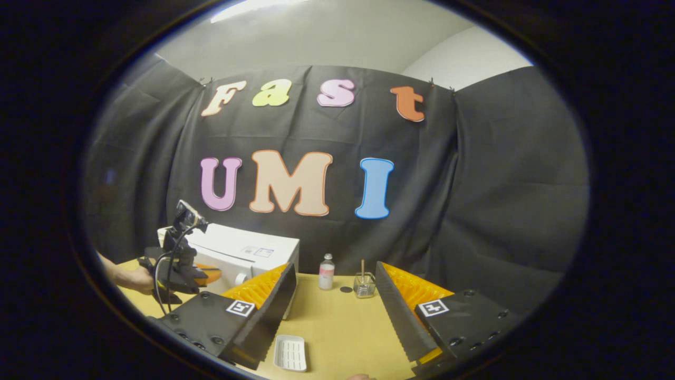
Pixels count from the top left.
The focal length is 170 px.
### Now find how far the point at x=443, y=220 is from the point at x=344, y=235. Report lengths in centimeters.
Approx. 53.8 cm

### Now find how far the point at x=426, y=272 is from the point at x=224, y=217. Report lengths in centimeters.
Approx. 114.2 cm

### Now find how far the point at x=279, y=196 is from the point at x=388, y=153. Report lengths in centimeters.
Approx. 56.7 cm

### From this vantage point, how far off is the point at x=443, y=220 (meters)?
Approx. 0.765 m

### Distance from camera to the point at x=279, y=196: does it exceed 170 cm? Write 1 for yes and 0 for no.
0

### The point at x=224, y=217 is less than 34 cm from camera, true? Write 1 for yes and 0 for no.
0

